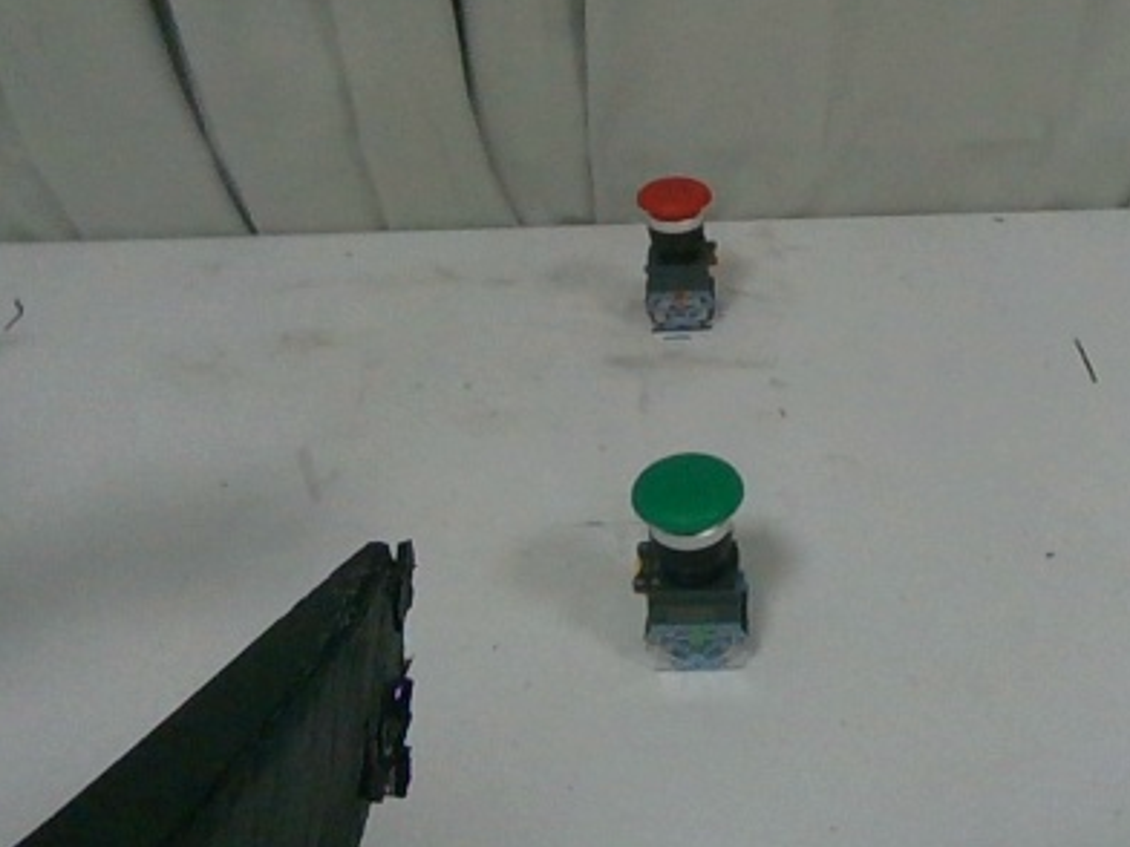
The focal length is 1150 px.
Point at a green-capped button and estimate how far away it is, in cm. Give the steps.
Location: (687, 494)
Endpoints: (632, 494), (742, 494)
Span in the image = 742 - 632 = 110 px
Actual span: about 3.7 cm
Depth = focal length * actual span / span in the image = 1150 * 3.7 / 110 = 38.7 cm
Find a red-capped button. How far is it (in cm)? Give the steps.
Location: (673, 197)
Endpoints: (638, 200), (710, 200)
Span in the image = 710 - 638 = 72 px
Actual span: about 3.6 cm
Depth = focal length * actual span / span in the image = 1150 * 3.6 / 72 = 57.5 cm
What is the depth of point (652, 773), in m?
0.38
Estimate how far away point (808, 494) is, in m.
0.50
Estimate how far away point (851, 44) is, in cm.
64.1
